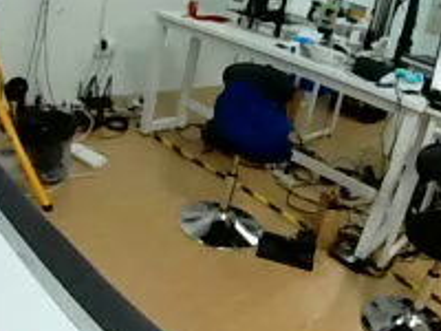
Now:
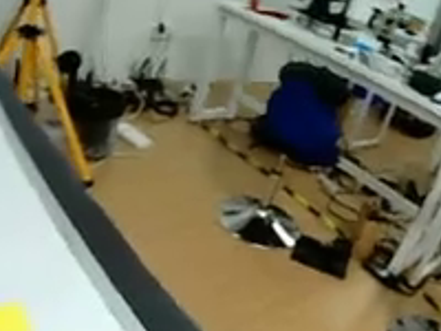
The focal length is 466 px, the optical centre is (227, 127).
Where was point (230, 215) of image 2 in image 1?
[191, 221]
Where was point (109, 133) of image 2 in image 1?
[62, 155]
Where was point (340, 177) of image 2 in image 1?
[296, 171]
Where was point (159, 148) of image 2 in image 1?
[114, 165]
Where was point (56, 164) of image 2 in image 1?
[14, 192]
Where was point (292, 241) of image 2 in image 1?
[255, 239]
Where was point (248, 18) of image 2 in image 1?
[188, 25]
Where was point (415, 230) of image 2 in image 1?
[377, 213]
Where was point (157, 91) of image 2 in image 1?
[106, 108]
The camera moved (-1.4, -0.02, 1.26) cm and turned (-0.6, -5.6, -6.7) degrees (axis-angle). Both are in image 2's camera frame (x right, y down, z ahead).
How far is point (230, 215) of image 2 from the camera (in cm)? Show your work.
Same point in image 1: (191, 221)
Lens distortion: small
Corrected for the turn = (191, 221) rotated by (0.6, 5.6, 6.7) degrees = (226, 213)
Shift in x = 226 - 230 = -4 px, too small to triangulate
Depth ≈ 200.0 cm
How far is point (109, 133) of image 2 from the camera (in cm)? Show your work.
Same point in image 1: (62, 155)
Lens distortion: too large to triangulate
Depth ≈ 206.9 cm
